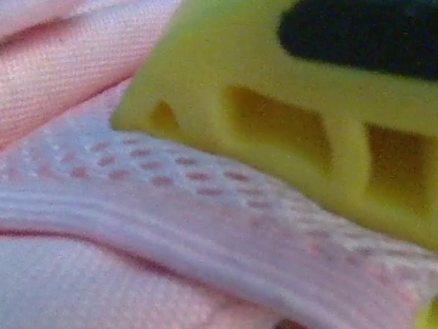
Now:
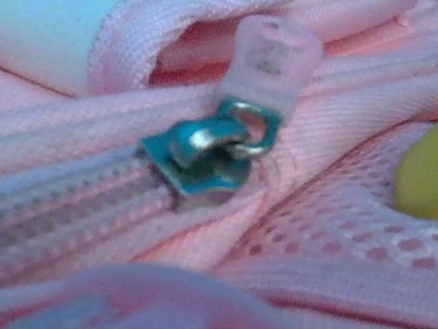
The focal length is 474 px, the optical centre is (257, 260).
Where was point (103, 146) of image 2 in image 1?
out of view
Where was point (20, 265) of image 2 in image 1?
out of view
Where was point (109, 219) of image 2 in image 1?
out of view
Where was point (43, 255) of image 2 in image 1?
out of view
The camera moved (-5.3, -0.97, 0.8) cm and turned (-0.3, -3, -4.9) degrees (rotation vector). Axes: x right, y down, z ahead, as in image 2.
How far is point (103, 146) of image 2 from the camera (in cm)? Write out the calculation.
In image 1: out of view, so can't triangulate
Estimated depth ≈ 7.7 cm
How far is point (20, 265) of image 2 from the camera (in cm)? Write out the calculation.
In image 1: out of view, so can't triangulate
Estimated depth ≈ 6.5 cm
